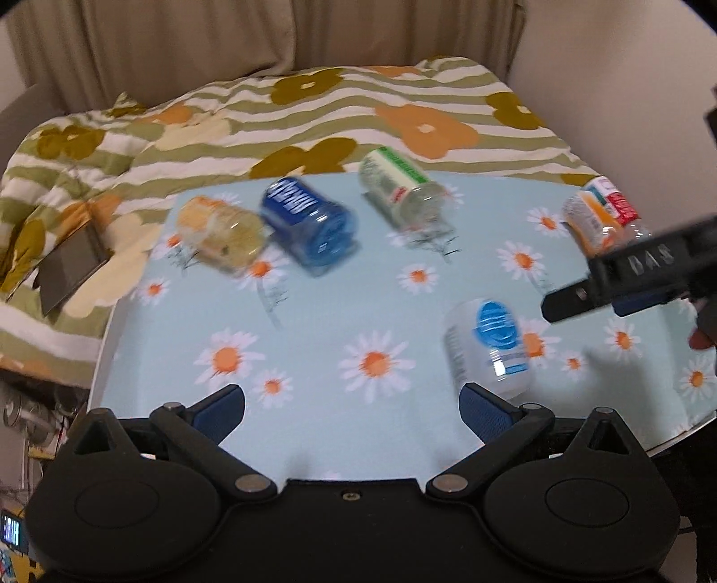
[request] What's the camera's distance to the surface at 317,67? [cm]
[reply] Somewhere near 114.0 cm.
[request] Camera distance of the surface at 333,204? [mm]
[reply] I'd estimate 303 mm.
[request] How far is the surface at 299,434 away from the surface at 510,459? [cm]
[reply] Straight line: 21.0 cm.
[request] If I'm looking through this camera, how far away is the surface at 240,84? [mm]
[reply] Roughly 1005 mm.
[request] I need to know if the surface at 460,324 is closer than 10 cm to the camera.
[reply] No.
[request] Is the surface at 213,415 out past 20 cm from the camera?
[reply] No.
